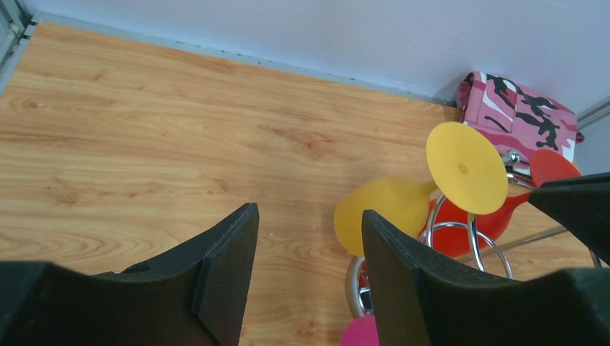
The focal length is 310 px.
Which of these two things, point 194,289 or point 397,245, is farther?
point 397,245

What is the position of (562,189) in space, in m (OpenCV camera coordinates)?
(0.177, 0.010, 0.215)

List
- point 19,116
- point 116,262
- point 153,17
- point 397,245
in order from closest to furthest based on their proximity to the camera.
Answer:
point 397,245 → point 116,262 → point 19,116 → point 153,17

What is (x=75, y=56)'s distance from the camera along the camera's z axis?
17.87 inches

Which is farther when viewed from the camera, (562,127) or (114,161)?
(562,127)

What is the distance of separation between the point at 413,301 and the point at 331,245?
1.261ft

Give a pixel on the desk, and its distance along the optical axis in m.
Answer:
(144, 130), 0.438 m

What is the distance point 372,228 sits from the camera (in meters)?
0.12

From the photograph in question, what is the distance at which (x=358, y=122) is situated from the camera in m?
0.57

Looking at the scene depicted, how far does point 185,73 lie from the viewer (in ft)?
1.65

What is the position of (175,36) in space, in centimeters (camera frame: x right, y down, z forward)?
(-23.4, -24.2, 53.4)

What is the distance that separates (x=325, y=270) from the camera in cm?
43.2

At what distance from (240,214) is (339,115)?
46.2 cm

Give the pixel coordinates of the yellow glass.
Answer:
(466, 166)

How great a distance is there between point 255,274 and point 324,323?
0.359ft

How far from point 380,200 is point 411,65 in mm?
433

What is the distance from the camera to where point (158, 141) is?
1.434ft

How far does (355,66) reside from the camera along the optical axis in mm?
618

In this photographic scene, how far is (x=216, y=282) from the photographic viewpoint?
0.09 metres
